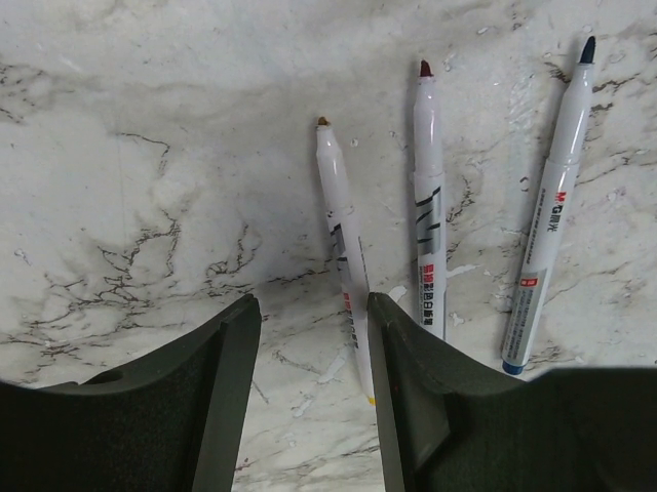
Which way would a fan aimed from the blue-tipped pen seen at (549, 205) at the dark-red-tipped pen seen at (429, 205) push the air, left or right as seen by the camera? -> left
Going left to right through the image, is the blue-tipped pen seen at (549, 205) the first of the yellow-tipped pen seen at (344, 236) and the blue-tipped pen seen at (549, 205) you would count? -> no
If the camera were level and pointing due south, would the dark-red-tipped pen seen at (429, 205) be toward the east or west? -> west
